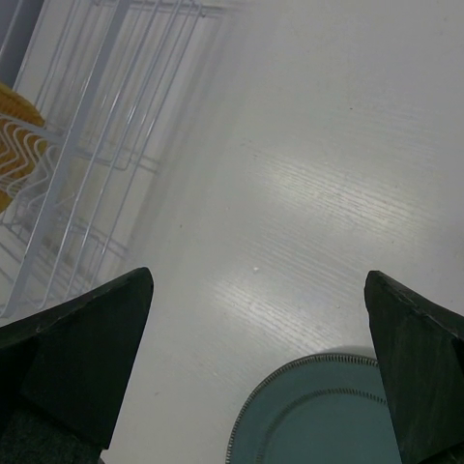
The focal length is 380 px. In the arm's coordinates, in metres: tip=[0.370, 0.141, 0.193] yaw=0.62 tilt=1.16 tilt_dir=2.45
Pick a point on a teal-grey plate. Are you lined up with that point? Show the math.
Teal-grey plate: pixel (322, 421)
Where the gripper would land if it went straight down: (379, 294)
Gap right in the image ≈ -0.050 m
Gap up in the image ≈ -0.101 m
Image right, in the arm's axes = (cos(yaw), sin(yaw)) = (cos(0.62), sin(0.62)) = (0.814, 0.581)
Image up, in the arm's axes = (-sin(yaw), cos(yaw)) = (-0.581, 0.814)
Move = gap right * image right + gap up * image up = -0.050 * (0.814, 0.581) + (-0.101) * (-0.581, 0.814) = (0.018, -0.111) m
Target = tip + move = (0.370, 0.141) + (0.018, -0.111) = (0.388, 0.030) m
Distance to move = sqrt(0.018^2 + (-0.111)^2) = 0.112 m
Lined up (within 0.02 m)? 0.112 >= 0.02, so no
